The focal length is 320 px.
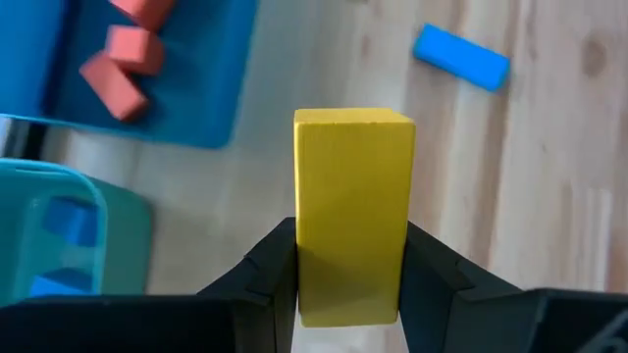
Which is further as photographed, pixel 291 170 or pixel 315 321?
pixel 291 170

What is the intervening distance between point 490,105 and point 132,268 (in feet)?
1.04

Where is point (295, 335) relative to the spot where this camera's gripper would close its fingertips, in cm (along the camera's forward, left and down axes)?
(14.8, 2.7, 10.8)

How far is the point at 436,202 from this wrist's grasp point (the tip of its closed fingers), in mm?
177

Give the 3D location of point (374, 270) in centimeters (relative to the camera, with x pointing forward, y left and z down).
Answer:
(8.7, -1.6, 2.5)

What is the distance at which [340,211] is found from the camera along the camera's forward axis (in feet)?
0.27

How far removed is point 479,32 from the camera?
0.902ft

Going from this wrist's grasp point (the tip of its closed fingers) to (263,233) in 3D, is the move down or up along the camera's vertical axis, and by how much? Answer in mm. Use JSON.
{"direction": "down", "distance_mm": 27}

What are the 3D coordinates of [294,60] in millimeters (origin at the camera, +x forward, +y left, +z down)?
(283, 19, -107)

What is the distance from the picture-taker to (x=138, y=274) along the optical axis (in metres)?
0.25

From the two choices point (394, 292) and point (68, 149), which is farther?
point (68, 149)

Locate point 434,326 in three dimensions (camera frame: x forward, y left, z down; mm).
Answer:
(69, -26, 32)

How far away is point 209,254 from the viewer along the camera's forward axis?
0.27m

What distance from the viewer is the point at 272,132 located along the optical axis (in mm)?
278

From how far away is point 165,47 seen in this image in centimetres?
29.2

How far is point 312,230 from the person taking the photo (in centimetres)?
8.3

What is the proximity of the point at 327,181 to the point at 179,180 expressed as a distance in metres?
0.23

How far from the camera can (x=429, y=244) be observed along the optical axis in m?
0.08

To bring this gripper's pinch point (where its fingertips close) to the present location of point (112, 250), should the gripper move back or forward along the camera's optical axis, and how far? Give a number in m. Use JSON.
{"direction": "forward", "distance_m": 0.099}

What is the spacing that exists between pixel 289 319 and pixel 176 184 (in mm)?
225

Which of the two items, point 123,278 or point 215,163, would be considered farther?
point 215,163

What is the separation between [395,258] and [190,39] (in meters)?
0.29

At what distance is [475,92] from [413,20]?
84 millimetres

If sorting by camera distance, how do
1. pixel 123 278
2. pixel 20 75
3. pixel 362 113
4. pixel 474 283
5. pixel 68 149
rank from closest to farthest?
1. pixel 474 283
2. pixel 362 113
3. pixel 123 278
4. pixel 20 75
5. pixel 68 149

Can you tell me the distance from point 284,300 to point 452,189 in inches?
8.82

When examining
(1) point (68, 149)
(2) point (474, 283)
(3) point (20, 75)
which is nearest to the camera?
(2) point (474, 283)

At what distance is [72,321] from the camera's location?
35 mm
